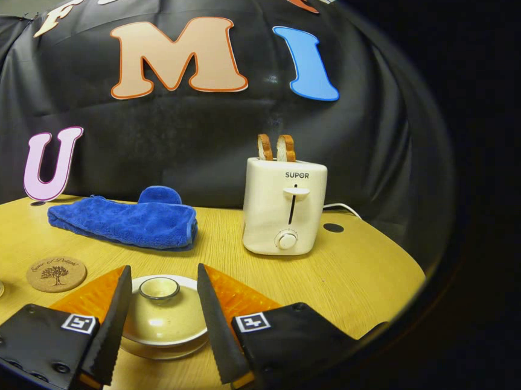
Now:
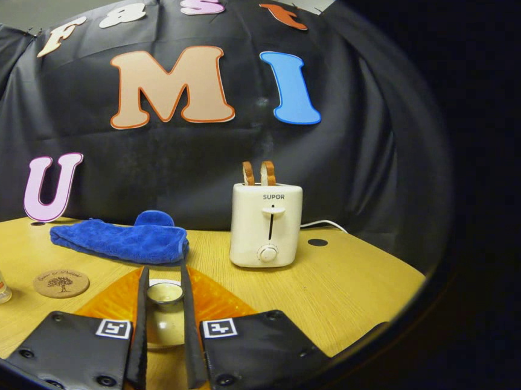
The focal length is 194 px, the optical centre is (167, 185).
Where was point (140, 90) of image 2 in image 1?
[143, 59]
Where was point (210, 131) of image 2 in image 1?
[221, 101]
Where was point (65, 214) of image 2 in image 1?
[66, 192]
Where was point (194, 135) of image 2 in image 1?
[203, 105]
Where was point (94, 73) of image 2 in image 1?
[93, 46]
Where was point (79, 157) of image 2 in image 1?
[80, 130]
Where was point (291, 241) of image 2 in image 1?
[312, 227]
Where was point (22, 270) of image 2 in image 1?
[15, 260]
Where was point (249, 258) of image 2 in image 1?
[265, 244]
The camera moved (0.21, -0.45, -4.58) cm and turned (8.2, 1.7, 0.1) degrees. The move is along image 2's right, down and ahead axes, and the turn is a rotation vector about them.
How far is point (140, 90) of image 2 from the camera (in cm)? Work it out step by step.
Match in image 1: (143, 59)
Lens distortion: too large to triangulate
Depth ≈ 56.6 cm
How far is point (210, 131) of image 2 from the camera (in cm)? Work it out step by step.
Match in image 1: (221, 101)
Lens distortion: too large to triangulate
Depth ≈ 54.3 cm
